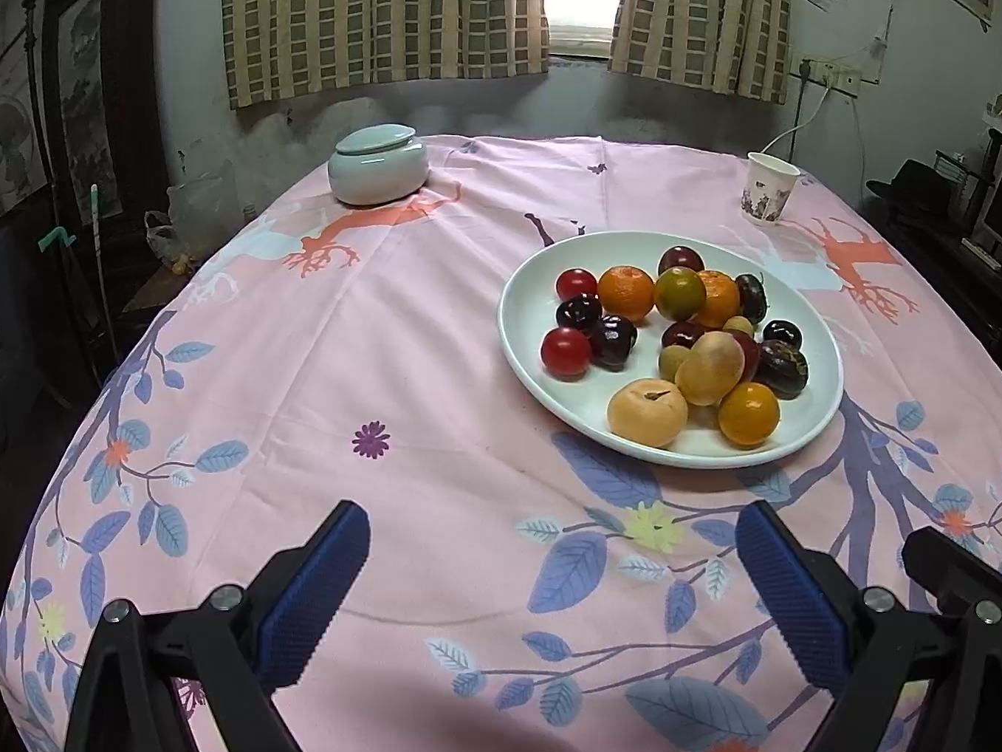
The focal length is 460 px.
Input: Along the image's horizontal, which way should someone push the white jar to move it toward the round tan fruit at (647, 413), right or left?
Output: Right.
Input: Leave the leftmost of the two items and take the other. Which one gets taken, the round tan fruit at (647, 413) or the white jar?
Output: The round tan fruit.
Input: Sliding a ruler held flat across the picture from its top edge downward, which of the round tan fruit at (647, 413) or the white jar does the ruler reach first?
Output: The white jar.
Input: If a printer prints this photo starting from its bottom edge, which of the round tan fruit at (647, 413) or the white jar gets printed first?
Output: The round tan fruit.
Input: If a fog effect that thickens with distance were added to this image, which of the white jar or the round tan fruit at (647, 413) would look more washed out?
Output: The white jar.
